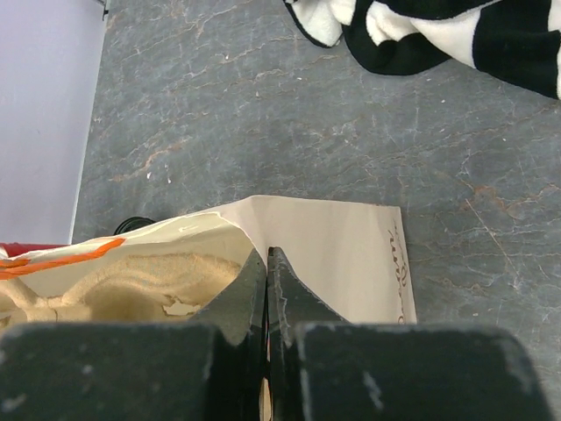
pixel (x=5, y=156) z distance from camera (inches) = 24.6
pixel (x=443, y=344) z-depth (inches) = 1.3
distance from pixel (x=231, y=60) to pixel (x=427, y=255) (inches) = 13.4
pixel (x=429, y=203) range from camera (inches) = 13.7
sensor-to-pixel (x=231, y=60) distance (inches) = 19.4
measured depth of pixel (x=395, y=151) (inches) = 14.5
spatial distance pixel (x=429, y=203) to pixel (x=443, y=344) (inches) = 13.3
pixel (x=72, y=100) depth estimate (inches) = 27.6
